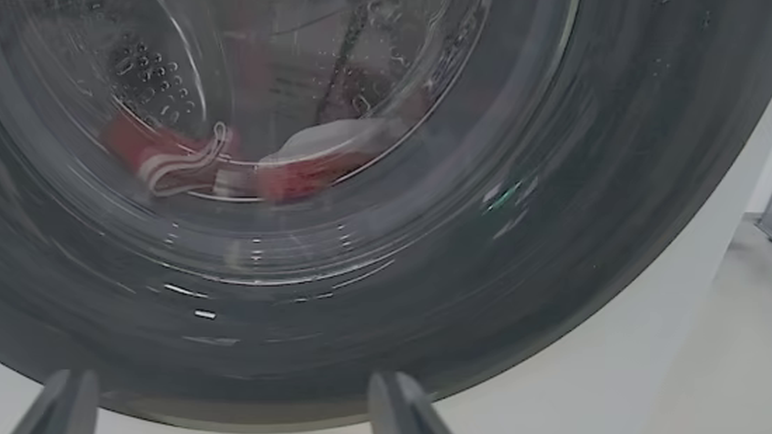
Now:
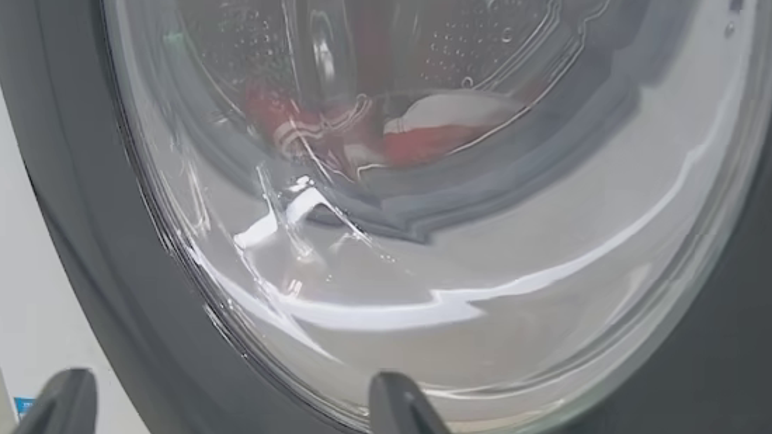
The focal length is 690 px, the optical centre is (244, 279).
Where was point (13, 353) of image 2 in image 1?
out of view
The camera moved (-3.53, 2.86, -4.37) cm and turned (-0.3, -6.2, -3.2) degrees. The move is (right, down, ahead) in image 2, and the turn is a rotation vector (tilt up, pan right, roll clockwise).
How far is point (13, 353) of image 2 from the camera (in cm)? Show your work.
Match in image 1: out of view, so can't triangulate
Estimated depth ≈ 51.2 cm
